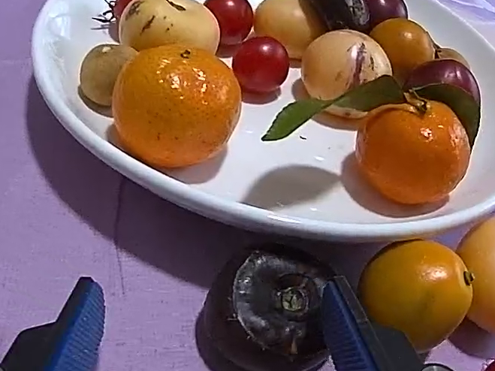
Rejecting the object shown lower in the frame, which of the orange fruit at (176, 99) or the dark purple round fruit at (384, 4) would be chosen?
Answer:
the dark purple round fruit
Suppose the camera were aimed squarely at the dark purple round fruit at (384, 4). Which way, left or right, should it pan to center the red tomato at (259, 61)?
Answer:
left
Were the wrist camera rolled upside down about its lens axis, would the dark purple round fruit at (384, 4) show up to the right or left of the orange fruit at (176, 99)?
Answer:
left
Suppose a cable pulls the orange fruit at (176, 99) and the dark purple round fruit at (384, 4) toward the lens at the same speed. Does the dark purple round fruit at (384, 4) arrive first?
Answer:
no
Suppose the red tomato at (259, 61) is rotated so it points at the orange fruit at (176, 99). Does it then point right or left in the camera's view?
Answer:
left
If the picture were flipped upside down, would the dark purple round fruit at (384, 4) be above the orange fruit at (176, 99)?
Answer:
no
